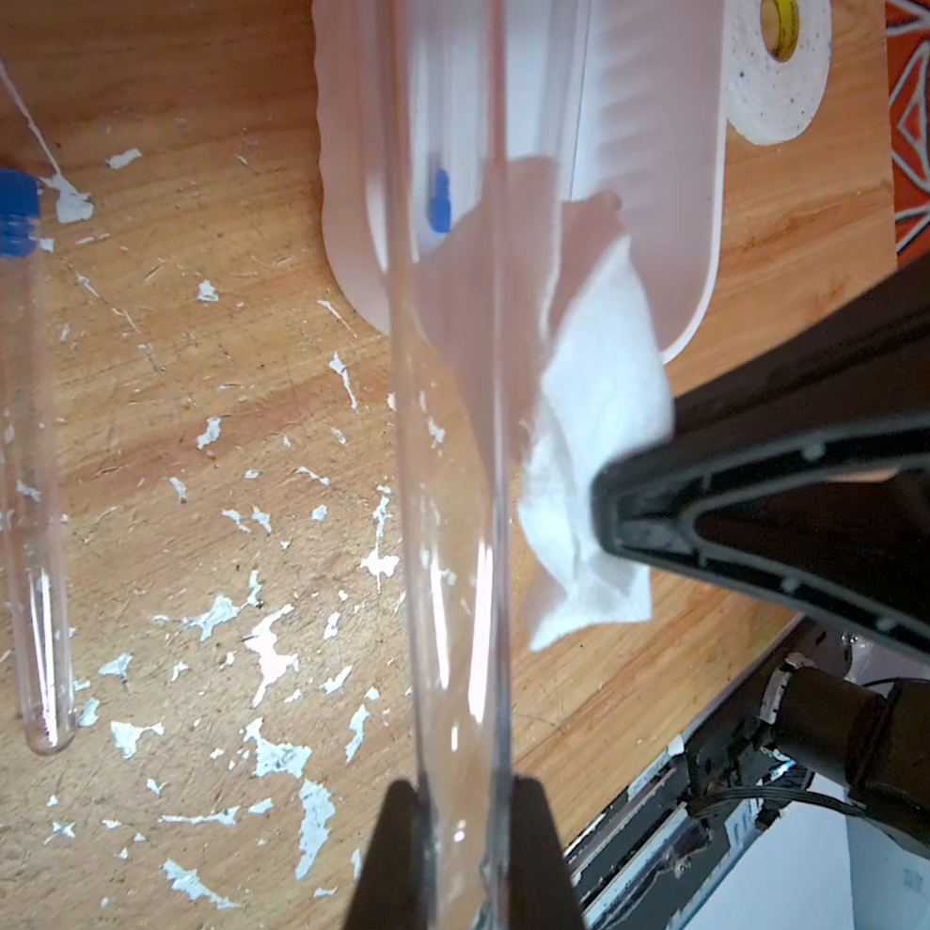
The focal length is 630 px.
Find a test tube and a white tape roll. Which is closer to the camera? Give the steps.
Test tube: pixel (6, 194), depth ≈ 17.0 cm
White tape roll: pixel (770, 84), depth ≈ 36.9 cm
Depths: 17.0 < 36.9
Closer: test tube
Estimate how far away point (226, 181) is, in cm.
21.4
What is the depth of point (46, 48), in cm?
18.2
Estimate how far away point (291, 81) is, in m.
0.222
